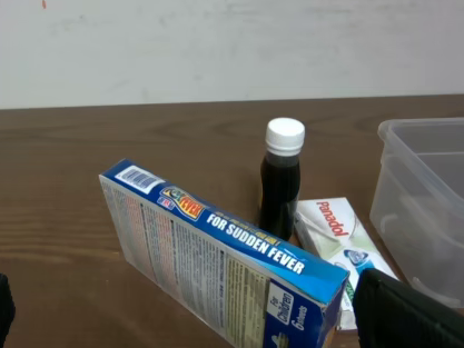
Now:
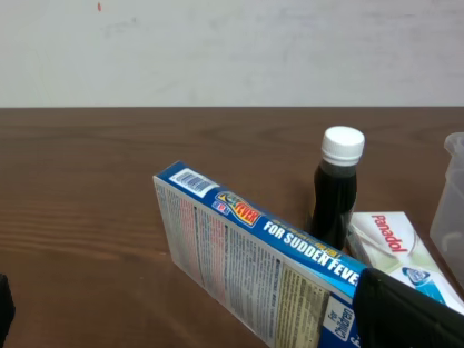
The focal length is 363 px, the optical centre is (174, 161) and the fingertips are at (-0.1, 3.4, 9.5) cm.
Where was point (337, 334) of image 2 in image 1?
[280, 318]
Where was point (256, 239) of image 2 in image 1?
[200, 232]
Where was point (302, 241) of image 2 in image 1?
[243, 231]
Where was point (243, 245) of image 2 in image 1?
[189, 239]
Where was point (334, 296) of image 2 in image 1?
[274, 282]
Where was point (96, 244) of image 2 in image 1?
[46, 247]
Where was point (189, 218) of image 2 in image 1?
[137, 215]
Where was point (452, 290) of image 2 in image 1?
[388, 268]
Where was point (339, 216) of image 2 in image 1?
[285, 204]
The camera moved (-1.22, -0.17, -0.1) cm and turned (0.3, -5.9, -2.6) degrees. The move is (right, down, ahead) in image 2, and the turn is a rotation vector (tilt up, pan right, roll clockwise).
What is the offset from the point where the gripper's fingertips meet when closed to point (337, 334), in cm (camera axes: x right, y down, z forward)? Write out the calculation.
Same point in image 1: (280, 318)
Lens distortion: small, but the parallax is too slight for a reliable depth
Estimated depth ≈ 18.7 cm
Right of the camera = (x − centre x) × depth / focal length = (337 − 174) × 18.7 / 363 = 8.4 cm
Down from the camera = (y − centre y) × depth / focal length = (334 − 161) × 18.7 / 363 = 8.9 cm
Offset = (right, down, depth) − fingertips = (8.4, 8.9, 18.7) − (-0.1, 3.4, 9.5) = (8.5, 5.5, 9.2) cm
Between the fingers? no
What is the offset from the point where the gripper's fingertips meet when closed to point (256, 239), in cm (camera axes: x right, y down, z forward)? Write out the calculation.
Same point in image 1: (200, 232)
Lens distortion: small
Corrected for the turn = (200, 232) rotated by (-0.3, 5.9, 2.6) degrees = (235, 237)
Parallax in x = 235 − 256 = -21 px
Pixels from centre = 235 − 174 = 61 px
Depth = (focal length × move right − pixels from centre × move ahead) / parallax = (363 × (-1.22) − 61 × (-0.1)) / (-21) = (-442.86 − (-6.1)) / (-21) = -436.76 / (-21) = 20.8 cm
Right of the camera = (x − centre x) × depth / focal length = (256 − 174) × 20.8 / 363 = 4.7 cm
Down from the camera = (y − centre y) × depth / focal length = (239 − 161) × 20.8 / 363 = 4.5 cm
Offset = (right, down, depth) − fingertips = (4.7, 4.5, 20.8) − (-0.1, 3.4, 9.5) = (4.8, 1.1, 11.3) cm
Between the fingers? no
